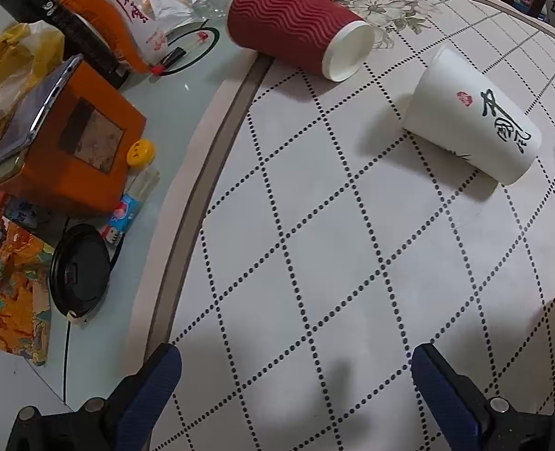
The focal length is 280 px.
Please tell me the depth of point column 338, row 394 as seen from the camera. around 0.146 m
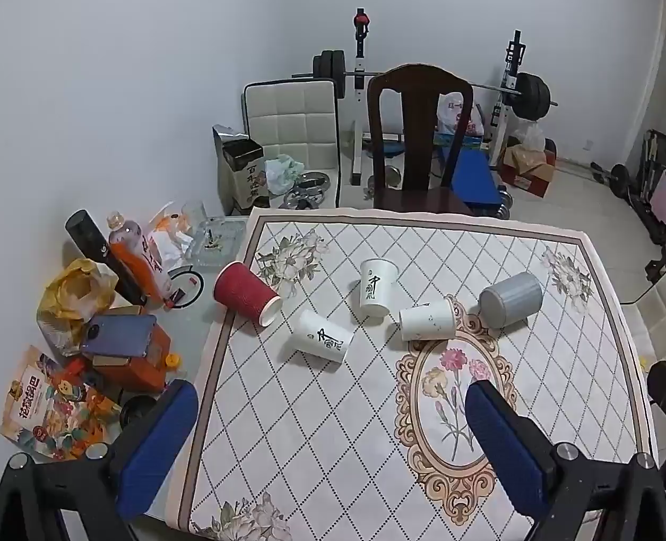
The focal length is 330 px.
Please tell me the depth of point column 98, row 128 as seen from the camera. around 0.495 m
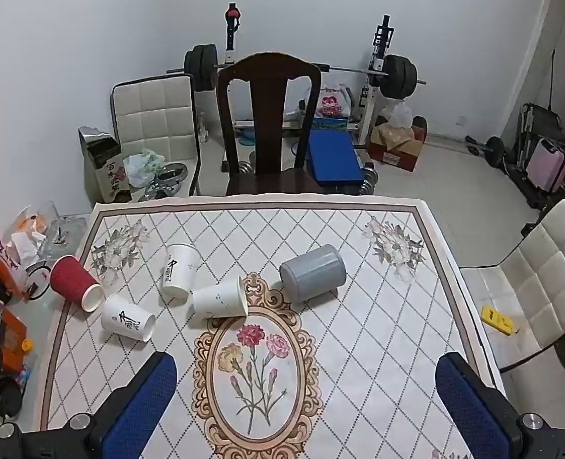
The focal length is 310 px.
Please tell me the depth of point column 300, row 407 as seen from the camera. around 0.428 m
